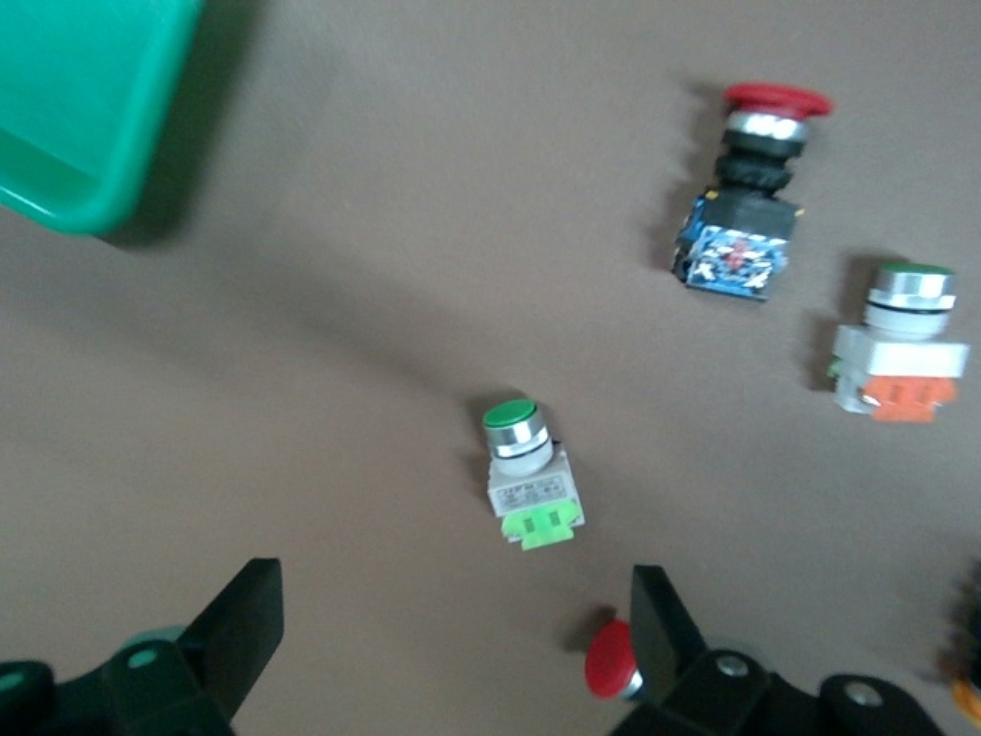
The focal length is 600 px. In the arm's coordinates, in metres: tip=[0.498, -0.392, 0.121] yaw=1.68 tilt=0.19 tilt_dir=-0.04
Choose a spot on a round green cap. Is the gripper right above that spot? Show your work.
Round green cap: pixel (509, 413)
Spot straight below the gripper: (480, 433)
Gap right in the picture ~ 0.014 m
Gap up in the picture ~ 0.017 m
Picture right, in the arm's axes = (cos(yaw), sin(yaw)) = (cos(1.68), sin(1.68)) = (-0.109, 0.994)
Picture up, in the arm's axes = (-sin(yaw), cos(yaw)) = (-0.994, -0.109)
Move = gap right * picture right + gap up * picture up = 0.014 * (-0.109, 0.994) + 0.017 * (-0.994, -0.109) = (-0.018, 0.012) m
Goal = tip + move = (0.498, -0.392) + (-0.018, 0.012) = (0.480, -0.380) m
Distance to move = sqrt((-0.018)**2 + 0.012**2) = 0.022 m
Lined up (within 0.02 m)? 0.022 >= 0.02, so no
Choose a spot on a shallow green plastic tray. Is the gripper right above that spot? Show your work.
Shallow green plastic tray: pixel (89, 68)
Spot straight below the gripper: (480, 433)
Gap right in the picture ~ -0.153 m
Gap up in the picture ~ 0.164 m
Picture right, in the arm's axes = (cos(yaw), sin(yaw)) = (cos(1.68), sin(1.68)) = (-0.109, 0.994)
Picture up, in the arm's axes = (-sin(yaw), cos(yaw)) = (-0.994, -0.109)
Move = gap right * picture right + gap up * picture up = -0.153 * (-0.109, 0.994) + 0.164 * (-0.994, -0.109) = (-0.146, -0.170) m
Goal = tip + move = (0.498, -0.392) + (-0.146, -0.170) = (0.352, -0.562) m
Distance to move = sqrt((-0.146)**2 + (-0.170)**2) = 0.224 m
Lined up (within 0.02 m)? 0.224 >= 0.02, so no
